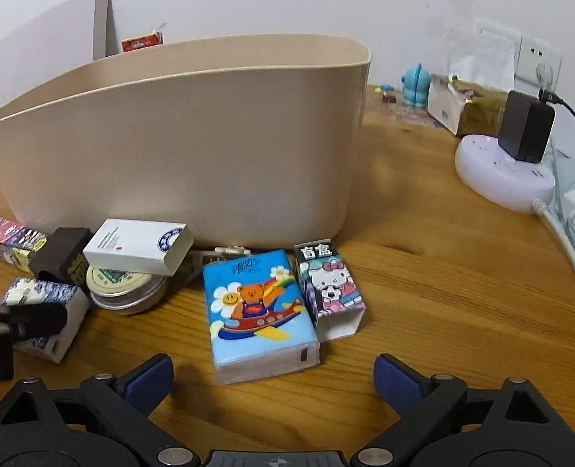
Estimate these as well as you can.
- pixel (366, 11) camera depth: 506 mm.
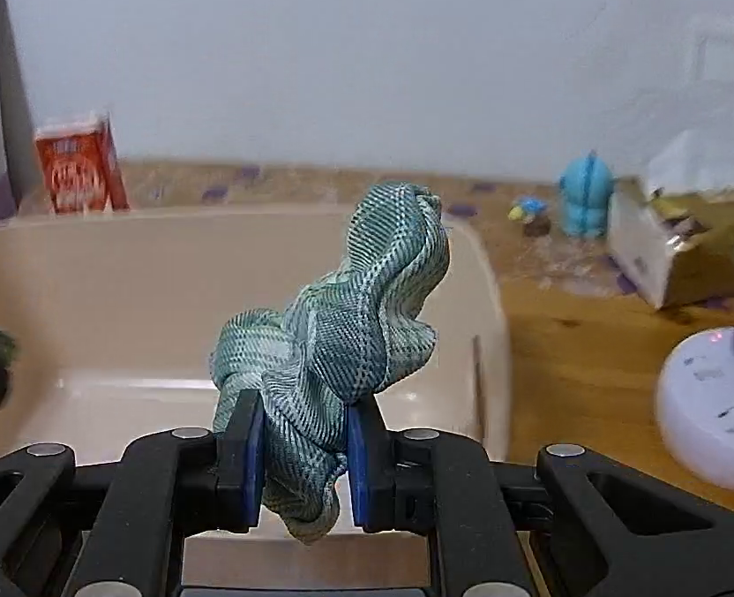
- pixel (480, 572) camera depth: 65 mm.
